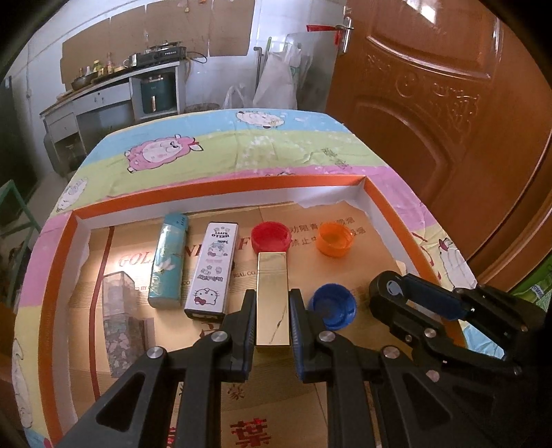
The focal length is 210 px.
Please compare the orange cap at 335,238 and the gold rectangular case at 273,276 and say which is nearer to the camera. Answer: the gold rectangular case
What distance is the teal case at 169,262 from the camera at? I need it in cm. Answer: 13.3 cm
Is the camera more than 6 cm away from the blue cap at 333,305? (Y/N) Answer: Y
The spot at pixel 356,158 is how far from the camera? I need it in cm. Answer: 29.9 cm
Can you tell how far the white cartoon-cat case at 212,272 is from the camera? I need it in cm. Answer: 13.1 cm
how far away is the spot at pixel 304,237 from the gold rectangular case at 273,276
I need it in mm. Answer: 62 mm
